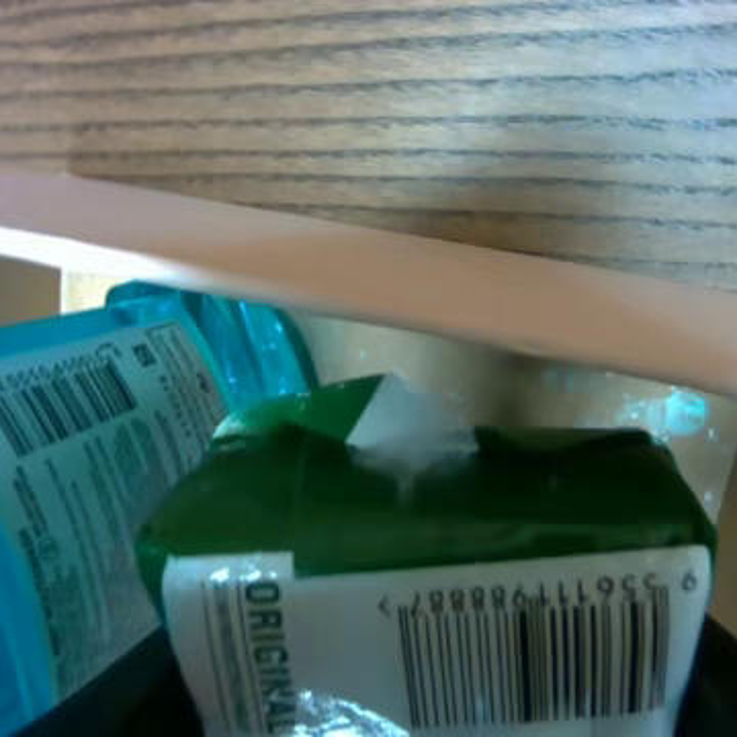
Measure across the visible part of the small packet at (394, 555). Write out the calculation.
Real size ≈ 5.5 cm
Opposite edges: (138, 555), (711, 555)
Size in pixels = 711 - 138 = 573 px
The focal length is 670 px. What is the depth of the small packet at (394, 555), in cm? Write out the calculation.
Distance = focal length · real size / size in pixels = 670 · 5.5 / 573 = 6.4 cm
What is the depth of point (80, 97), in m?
0.170
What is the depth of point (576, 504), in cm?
6.7
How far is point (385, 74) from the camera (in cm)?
15.6
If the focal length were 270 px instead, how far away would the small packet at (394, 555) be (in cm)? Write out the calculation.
Distance = focal length · real size / size in pixels = 270 · 5.5 / 573 = 2.6 cm
